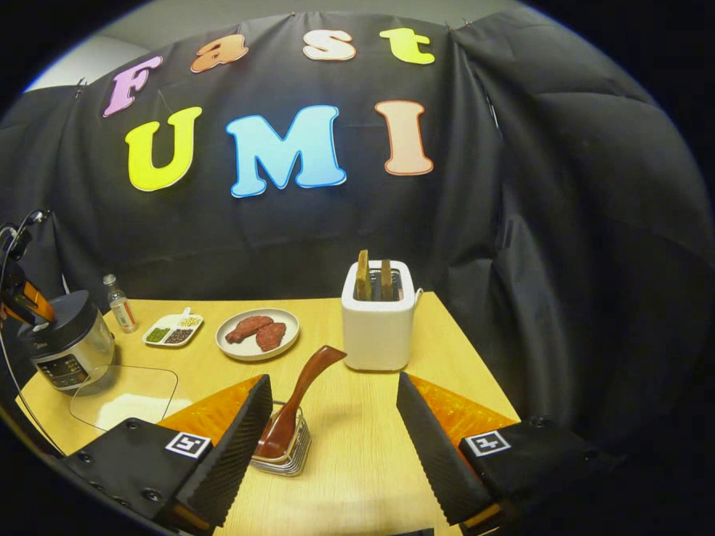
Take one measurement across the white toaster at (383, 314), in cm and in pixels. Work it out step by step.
True span: about 11.2 cm
Edges: (342, 308), (413, 319)
Apparent span = sqrt((413 - 342)^2 + (319 - 308)^2) = 72 px
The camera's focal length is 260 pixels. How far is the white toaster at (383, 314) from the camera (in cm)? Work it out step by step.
Distance from the camera = focal length * true span / apparent span = 260 * 11.2 / 72 = 40.4 cm
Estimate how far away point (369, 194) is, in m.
0.742
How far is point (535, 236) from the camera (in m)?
0.622
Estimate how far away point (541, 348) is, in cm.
54.3
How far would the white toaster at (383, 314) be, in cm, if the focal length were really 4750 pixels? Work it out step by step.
Distance from the camera = focal length * true span / apparent span = 4750 * 11.2 / 72 = 738.9 cm
